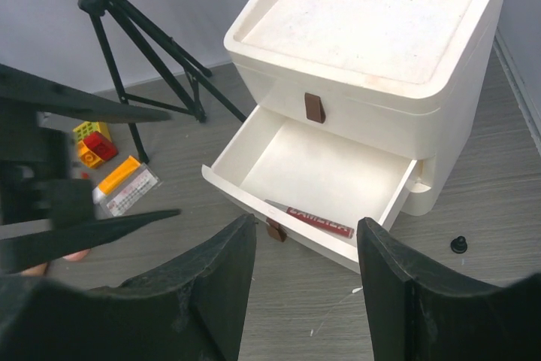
the white drawer near column 288, row 163 left-right offset relative to the gripper (cm): left 3.1
the white drawer near column 288, row 163 forward distance from tips along the gripper's pointing direction (cm): 25.3
